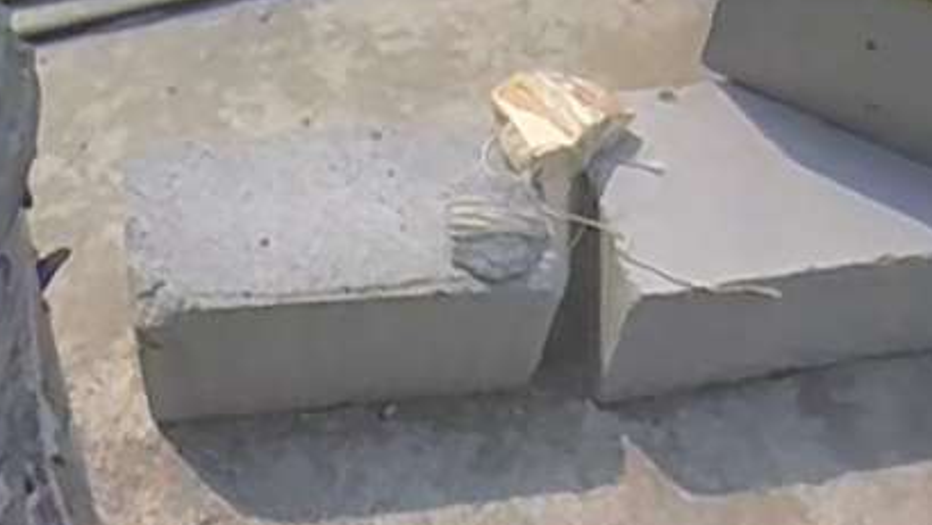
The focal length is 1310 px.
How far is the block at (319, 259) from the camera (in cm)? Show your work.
Edge pixels: (131, 286), (568, 245)
True size: about 21.9 cm
Size in pixels = sqrt((568 - 131)^2 + (286 - 245)^2) = 439 px
Distance = focal length * true size / size in pixels = 1310 * 21.9 / 439 = 65.4 cm
